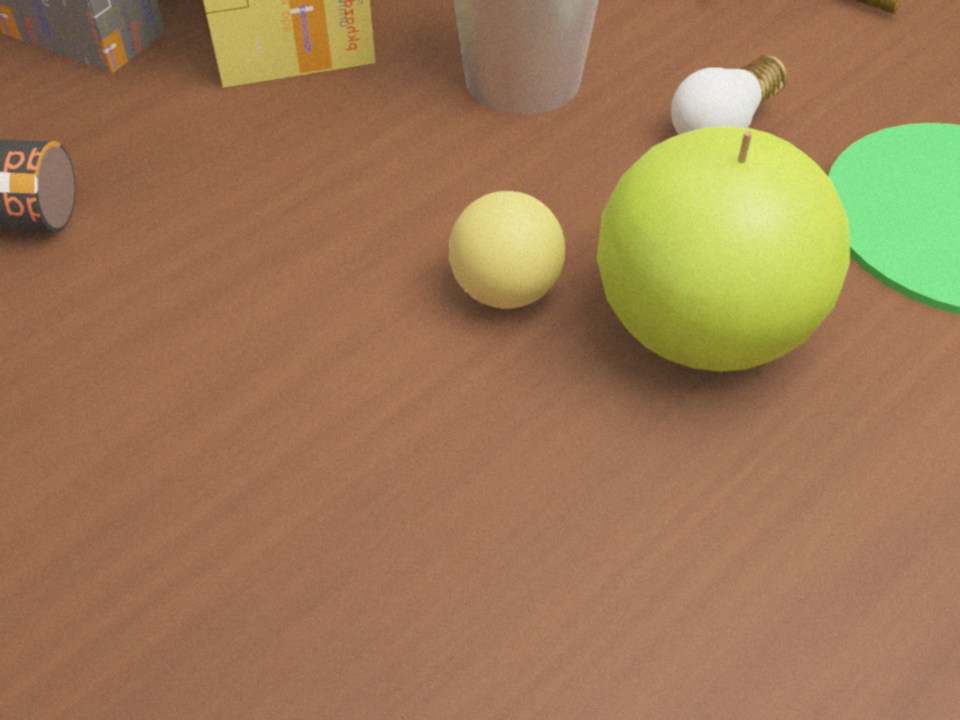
Question: Say the depth of the ball seen at [506, 249]. I need it in millimetres. Tell me briefly.
Answer: Somewhere near 343 mm.

Question: Estimate how far from the lens the spot at pixel [487, 56] is. I need it in millimetres. Tell me briefly.
Answer: Somewhere near 424 mm.

Question: Could you estimate how far the bulb seen at [726, 95] is from the camera in millimetres? Tell me briefly.
Answer: 404 mm or so.

Question: How far away does the spot at pixel [236, 153] sit from the point where this was shot in millimetres? Tell me briefly.
Answer: Roughly 428 mm from the viewpoint.

Question: How far is the spot at pixel [288, 18] beyond the spot at pixel [481, 620] as seen from the camera in millimetres? Tell me briefly.
Answer: About 142 mm further away.

Question: How much distance separates the camera from the spot at pixel [845, 151] in millimetres? Tell me briefly.
Answer: 421 mm.

Question: Depth to the spot at pixel [642, 455], please. I need it in millimetres. Tell me briefly.
Answer: The spot at pixel [642, 455] sits about 332 mm away.

Question: Camera distance of the spot at pixel [909, 542] in millimetres? Tell me briefly.
Answer: Roughly 312 mm.

